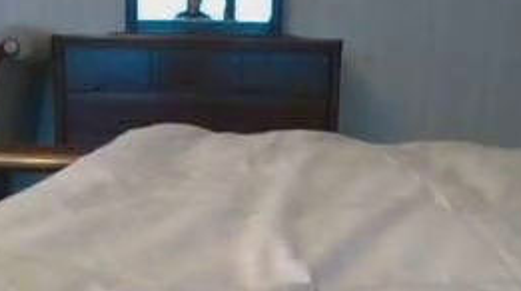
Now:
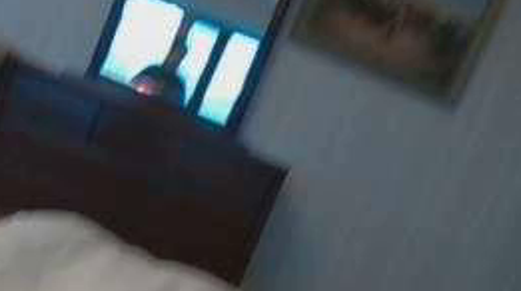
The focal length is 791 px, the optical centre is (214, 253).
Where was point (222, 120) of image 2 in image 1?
[265, 20]
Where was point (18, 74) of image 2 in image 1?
[69, 47]
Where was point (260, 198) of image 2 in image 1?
[326, 83]
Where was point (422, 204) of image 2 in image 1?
[481, 29]
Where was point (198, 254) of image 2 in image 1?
hidden
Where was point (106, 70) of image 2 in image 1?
[142, 21]
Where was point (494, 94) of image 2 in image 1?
out of view
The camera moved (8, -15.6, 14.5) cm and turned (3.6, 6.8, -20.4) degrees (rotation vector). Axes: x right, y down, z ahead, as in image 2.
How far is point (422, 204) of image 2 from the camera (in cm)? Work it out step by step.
Match in image 1: (481, 29)
Lens distortion: small
With the camera's turn undone = (481, 29) rotated by (-3.6, -6.8, 20.4) degrees = (428, 173)
Shift in y = 173 − 204 = -31 px
Pixels from centre = 173 − 253 = -80 px
Depth = (focal length × move down − pixels from centre × move ahead) ÷ shift = (791 × (-15.6) − (-80) × 14.5) ÷ (-31) = (-12339.6 − (-1160)) ÷ (-31) = -11179.6 ÷ (-31) = 360.6 cm
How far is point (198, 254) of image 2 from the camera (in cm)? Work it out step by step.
Match in image 1: hidden, so can't triangulate
Estimated depth ≈ 309.6 cm
